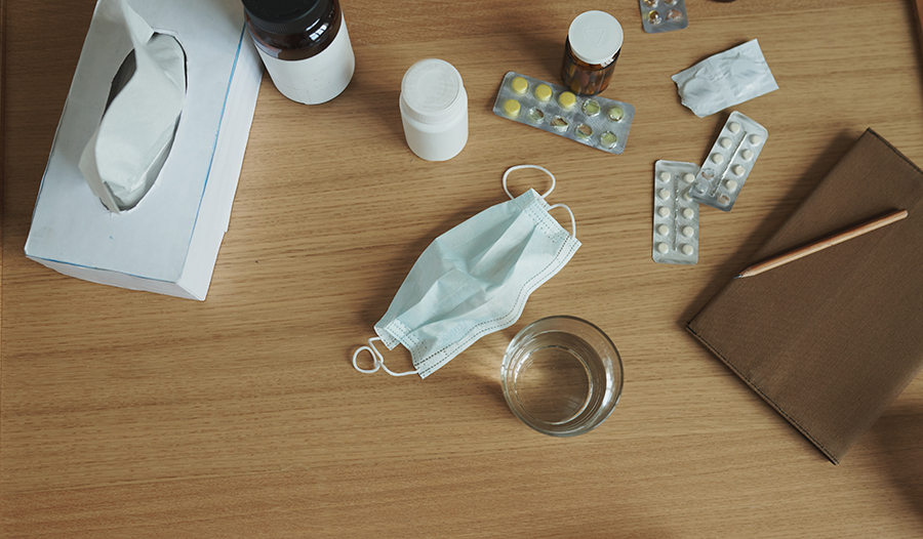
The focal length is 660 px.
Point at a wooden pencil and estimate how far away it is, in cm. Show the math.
Position in the image: (823, 243)
Opposite edges: (734, 278), (905, 212)
Apparent size = sqrt((905 - 734)^2 + (278 - 212)^2) = 183 px
Physical size ≈ 14.2 cm
Distance from the camera = focal length * physical size / apparent size = 660 * 14.2 / 183 = 51.2 cm
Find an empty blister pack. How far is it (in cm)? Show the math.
Position in the image: (565, 112)
Opposite edges: (497, 92), (628, 131)
Apparent size = sqrt((628 - 497)^2 + (131 - 92)^2) = 137 px
Physical size ≈ 11.2 cm
Distance from the camera = focal length * physical size / apparent size = 660 * 11.2 / 137 = 54.0 cm
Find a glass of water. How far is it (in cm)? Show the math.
Position in the image: (562, 376)
Opposite edges: (510, 344), (614, 408)
Apparent size = sqrt((614 - 510)^2 + (408 - 344)^2) = 122 px
Physical size ≈ 9.6 cm
Distance from the camera = focal length * physical size / apparent size = 660 * 9.6 / 122 = 51.9 cm
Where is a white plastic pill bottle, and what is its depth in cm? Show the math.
Position in the image: (434, 110)
Opposite edges: (429, 58), (439, 160)
Apparent size = sqrt((439 - 429)^2 + (160 - 58)^2) = 102 px
Physical size ≈ 7.4 cm
Distance from the camera = focal length * physical size / apparent size = 660 * 7.4 / 102 = 47.9 cm
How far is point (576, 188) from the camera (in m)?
0.54
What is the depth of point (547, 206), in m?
0.53
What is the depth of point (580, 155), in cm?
54.0
